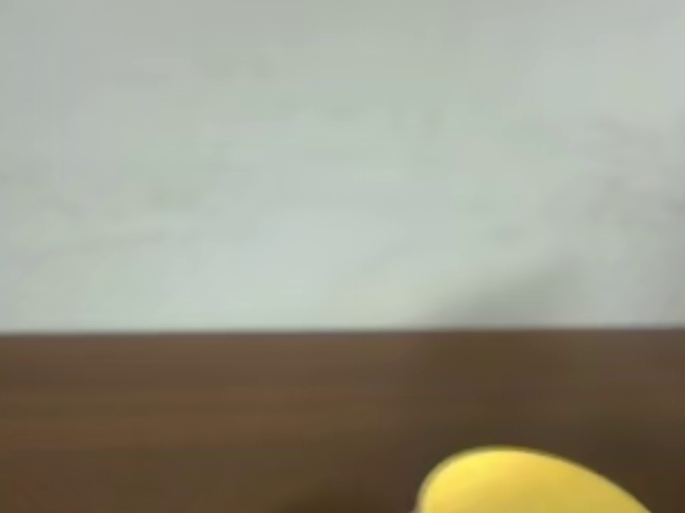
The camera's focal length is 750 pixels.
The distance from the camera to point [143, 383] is 21 in.
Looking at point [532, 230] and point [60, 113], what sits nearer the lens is point [60, 113].
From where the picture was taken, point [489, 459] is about 15 in away.
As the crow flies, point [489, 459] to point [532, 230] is 13 in.
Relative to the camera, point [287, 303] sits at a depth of 25 in.
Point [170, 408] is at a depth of 20 in.
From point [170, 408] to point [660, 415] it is 16 in.
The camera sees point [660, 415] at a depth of 25 in.
